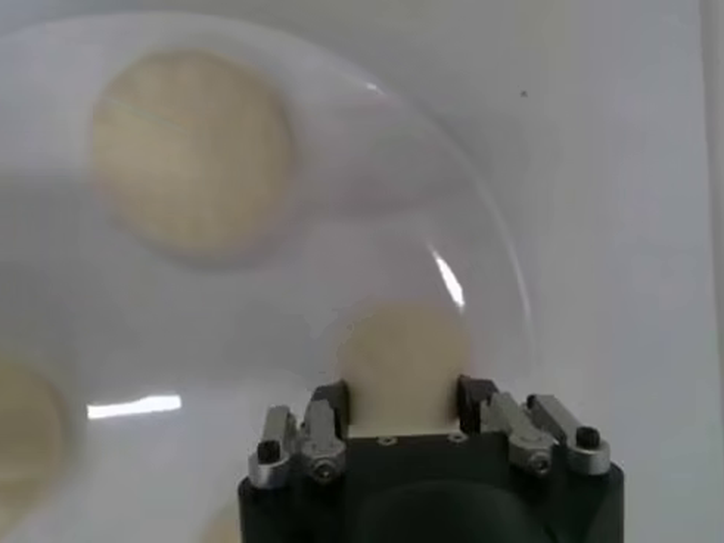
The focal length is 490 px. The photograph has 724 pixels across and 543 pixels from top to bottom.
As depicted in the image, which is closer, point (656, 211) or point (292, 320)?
point (292, 320)

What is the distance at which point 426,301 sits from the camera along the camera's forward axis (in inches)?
10.14

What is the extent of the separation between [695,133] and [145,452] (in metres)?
0.392

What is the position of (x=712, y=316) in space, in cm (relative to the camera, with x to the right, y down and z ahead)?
(24.5, 3.1, 32.7)

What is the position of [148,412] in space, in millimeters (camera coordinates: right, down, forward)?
(-95, 63, 217)

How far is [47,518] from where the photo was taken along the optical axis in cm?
20.4

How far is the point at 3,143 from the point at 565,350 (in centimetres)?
29.7

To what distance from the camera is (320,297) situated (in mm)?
241

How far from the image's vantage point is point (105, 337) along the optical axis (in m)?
0.213

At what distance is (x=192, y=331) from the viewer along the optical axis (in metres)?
0.224

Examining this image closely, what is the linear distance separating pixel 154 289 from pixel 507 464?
163 millimetres

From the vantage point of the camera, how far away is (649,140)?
1.042ft

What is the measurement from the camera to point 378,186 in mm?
250

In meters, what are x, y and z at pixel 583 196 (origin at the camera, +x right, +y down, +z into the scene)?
(0.138, -0.047, 0.299)

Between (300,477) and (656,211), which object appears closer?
(300,477)

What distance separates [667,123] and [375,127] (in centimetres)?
21.8

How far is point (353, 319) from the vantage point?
0.806 feet

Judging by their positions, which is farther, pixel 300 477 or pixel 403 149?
pixel 403 149

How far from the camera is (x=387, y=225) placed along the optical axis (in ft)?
0.826

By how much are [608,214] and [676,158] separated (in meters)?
0.074

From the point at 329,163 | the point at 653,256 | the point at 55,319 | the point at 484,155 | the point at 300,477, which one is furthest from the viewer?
the point at 653,256

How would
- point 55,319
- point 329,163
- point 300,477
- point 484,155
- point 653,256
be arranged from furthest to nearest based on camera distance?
point 653,256 → point 484,155 → point 329,163 → point 55,319 → point 300,477

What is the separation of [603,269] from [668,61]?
15.7 cm
